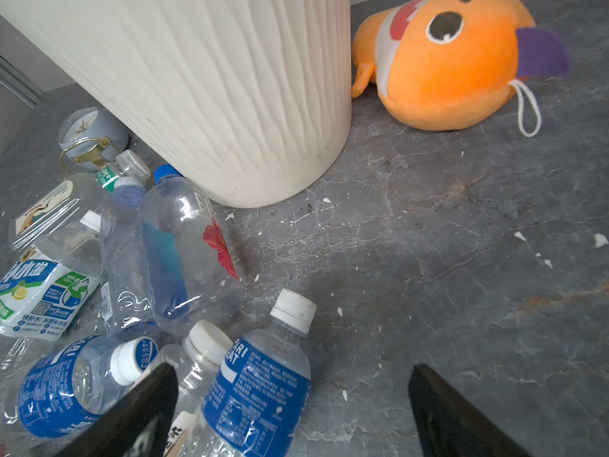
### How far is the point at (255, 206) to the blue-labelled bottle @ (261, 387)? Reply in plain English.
17.3 centimetres or so.

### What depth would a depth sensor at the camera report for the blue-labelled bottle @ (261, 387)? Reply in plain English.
Approximately 15.1 centimetres.

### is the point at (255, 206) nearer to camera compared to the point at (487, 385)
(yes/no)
no

